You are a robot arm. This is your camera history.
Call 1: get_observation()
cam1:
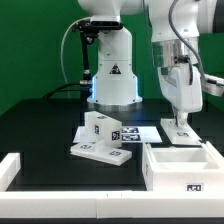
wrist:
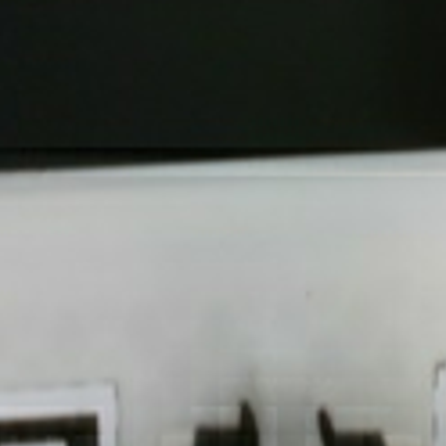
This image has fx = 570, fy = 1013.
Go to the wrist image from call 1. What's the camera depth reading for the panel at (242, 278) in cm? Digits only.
11.1
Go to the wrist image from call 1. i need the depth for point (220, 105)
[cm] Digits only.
14.4
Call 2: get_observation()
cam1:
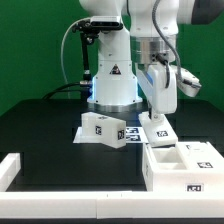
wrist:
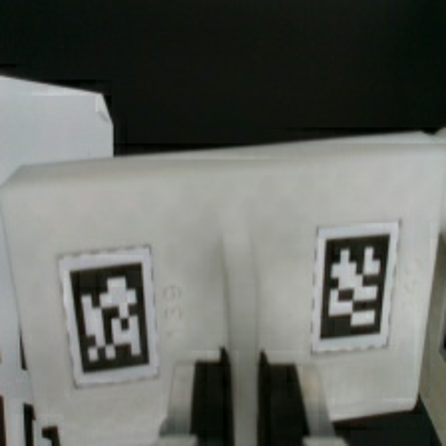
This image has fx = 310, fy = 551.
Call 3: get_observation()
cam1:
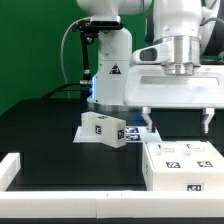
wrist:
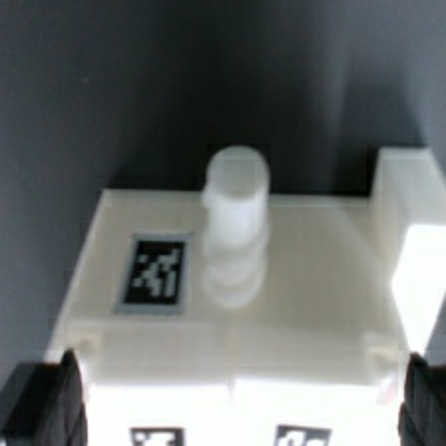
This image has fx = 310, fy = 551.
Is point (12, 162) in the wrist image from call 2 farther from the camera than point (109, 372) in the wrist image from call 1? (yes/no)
Yes
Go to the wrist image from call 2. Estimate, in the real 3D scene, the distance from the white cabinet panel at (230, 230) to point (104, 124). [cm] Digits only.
8.7
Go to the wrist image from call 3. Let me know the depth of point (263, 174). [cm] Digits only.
10.4
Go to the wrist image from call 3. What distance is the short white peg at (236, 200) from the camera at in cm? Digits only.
9.9
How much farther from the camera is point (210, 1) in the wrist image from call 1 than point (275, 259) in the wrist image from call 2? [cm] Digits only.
2.7
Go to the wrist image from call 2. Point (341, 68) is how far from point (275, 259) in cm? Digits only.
6.5
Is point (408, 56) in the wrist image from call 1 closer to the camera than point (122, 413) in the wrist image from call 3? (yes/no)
No
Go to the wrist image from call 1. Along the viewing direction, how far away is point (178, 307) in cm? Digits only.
11.1
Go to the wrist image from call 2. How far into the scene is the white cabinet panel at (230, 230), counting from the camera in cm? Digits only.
11.0
